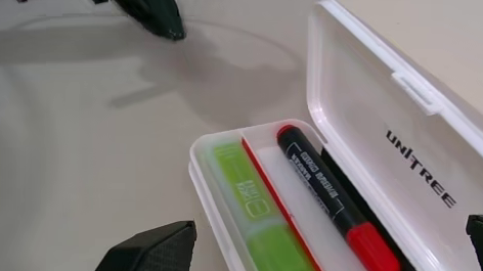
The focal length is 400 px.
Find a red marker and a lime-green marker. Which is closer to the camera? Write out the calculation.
Red marker: at (361, 234), depth ≈ 22.8 cm
Lime-green marker: at (286, 270), depth ≈ 20.6 cm
Comparison: 20.6 < 22.8
Closer: lime-green marker
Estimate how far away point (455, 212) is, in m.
0.202
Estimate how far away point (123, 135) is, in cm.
27.7
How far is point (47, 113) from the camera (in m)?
0.282
